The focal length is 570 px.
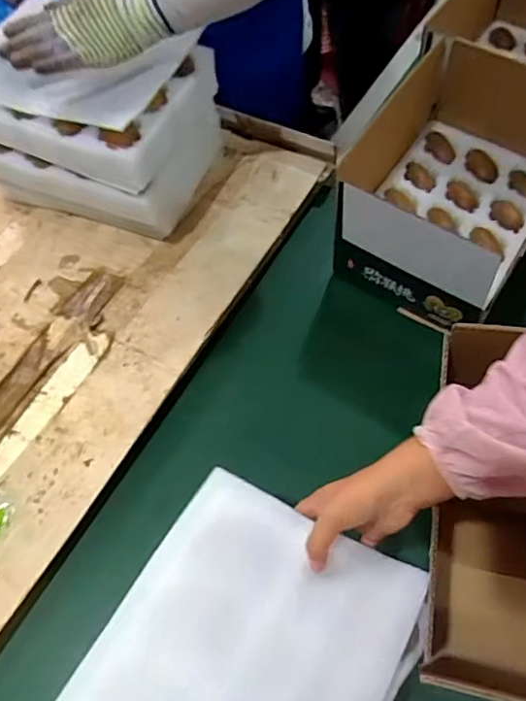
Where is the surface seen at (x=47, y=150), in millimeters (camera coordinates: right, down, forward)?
(-274, -253, 762)

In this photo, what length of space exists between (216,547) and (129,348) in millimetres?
365

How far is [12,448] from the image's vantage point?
27.86 inches

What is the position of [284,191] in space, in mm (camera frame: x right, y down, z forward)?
(35, -242, 883)

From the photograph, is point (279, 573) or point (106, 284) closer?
point (279, 573)

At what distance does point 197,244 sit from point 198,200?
0.263 feet

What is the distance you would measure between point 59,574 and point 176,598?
253 mm

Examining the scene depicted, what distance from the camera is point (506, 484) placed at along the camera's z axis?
0.420 meters

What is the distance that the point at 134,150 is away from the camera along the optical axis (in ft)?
2.332

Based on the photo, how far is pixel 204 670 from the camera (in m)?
0.427

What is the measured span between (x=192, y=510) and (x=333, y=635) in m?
0.157

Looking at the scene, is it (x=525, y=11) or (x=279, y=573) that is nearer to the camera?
(x=279, y=573)

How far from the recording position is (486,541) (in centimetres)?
60.6

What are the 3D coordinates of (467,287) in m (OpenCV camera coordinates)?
(0.245, -0.074, 0.669)

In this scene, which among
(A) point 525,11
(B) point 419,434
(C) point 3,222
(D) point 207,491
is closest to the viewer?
(B) point 419,434

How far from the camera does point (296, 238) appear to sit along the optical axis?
86.6 centimetres

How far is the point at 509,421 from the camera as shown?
411 mm

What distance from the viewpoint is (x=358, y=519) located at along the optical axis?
452 mm

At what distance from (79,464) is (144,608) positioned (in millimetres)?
285

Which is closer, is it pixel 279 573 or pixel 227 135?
pixel 279 573

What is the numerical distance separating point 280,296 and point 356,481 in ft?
1.421

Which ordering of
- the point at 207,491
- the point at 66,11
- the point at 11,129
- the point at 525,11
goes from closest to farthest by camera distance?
the point at 207,491
the point at 66,11
the point at 11,129
the point at 525,11

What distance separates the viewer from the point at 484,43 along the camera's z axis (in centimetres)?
101.2
